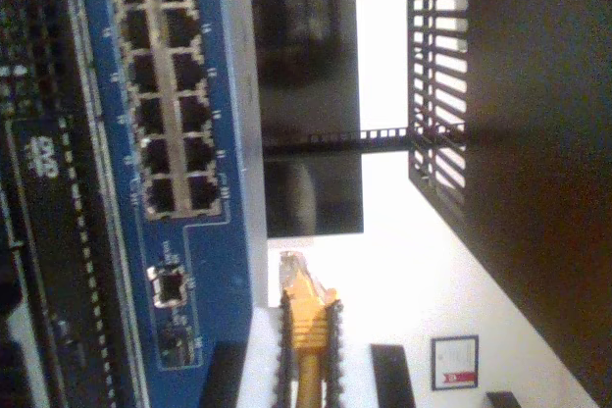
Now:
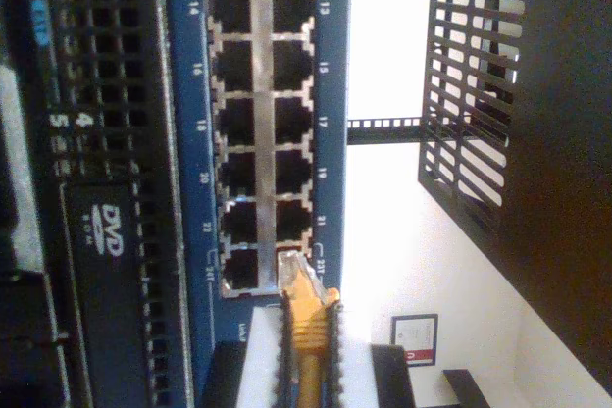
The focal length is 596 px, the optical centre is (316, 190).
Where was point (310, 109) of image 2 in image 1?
[200, 62]
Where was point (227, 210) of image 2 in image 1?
[143, 146]
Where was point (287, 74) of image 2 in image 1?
[178, 34]
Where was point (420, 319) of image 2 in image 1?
[459, 340]
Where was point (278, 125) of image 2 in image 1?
[177, 75]
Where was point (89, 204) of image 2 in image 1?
[29, 136]
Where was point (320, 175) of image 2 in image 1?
[215, 116]
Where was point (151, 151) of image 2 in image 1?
[72, 94]
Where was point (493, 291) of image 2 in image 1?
hidden
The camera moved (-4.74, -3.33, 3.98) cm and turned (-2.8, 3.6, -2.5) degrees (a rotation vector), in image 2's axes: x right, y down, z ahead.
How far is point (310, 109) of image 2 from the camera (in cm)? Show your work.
Match in image 1: (200, 62)
Lens distortion: small
Corrected for the turn = (200, 62) rotated by (2.8, -3.6, 2.5) degrees = (165, 23)
Parallax in x = 165 - 310 = -145 px
Pixels from centre = 165 - 316 = -151 px
Depth = (focal length * move right - pixels from centre * move ahead) / parallax = (596 * (-4.74) - (-151) * 3.98) / (-145) = (-2825.04 - (-600.98)) / (-145) = -2224.06 / (-145) = 15.3 cm
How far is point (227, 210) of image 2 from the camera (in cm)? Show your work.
Match in image 1: (143, 146)
Lens distortion: small
Corrected for the turn = (143, 146) rotated by (2.8, -3.6, 2.5) degrees = (103, 107)
Parallax in x = 103 - 227 = -124 px
Pixels from centre = 103 - 316 = -213 px
Depth = (focal length * move right - pixels from centre * move ahead) / parallax = (596 * (-4.74) - (-213) * 3.98) / (-124) = (-2825.04 - (-847.74)) / (-124) = -1977.3 / (-124) = 15.9 cm
